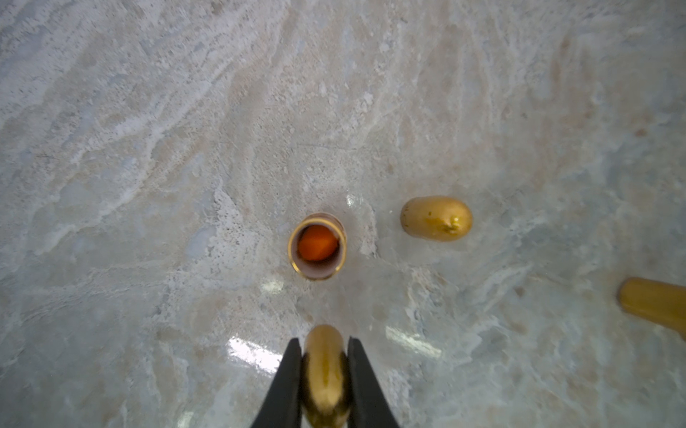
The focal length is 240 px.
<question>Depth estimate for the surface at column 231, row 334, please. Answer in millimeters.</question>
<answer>The surface at column 231, row 334 sits about 127 mm away.</answer>
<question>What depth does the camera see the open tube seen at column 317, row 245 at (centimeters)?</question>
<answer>Maybe 6.9 cm.</answer>
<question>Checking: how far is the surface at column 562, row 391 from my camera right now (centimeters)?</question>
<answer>Estimated at 12.2 cm.</answer>
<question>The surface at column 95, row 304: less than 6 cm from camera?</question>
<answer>No</answer>
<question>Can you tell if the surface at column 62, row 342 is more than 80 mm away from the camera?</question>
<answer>Yes</answer>
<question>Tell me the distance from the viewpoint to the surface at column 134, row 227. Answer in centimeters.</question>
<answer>I'd say 12.8 cm.</answer>
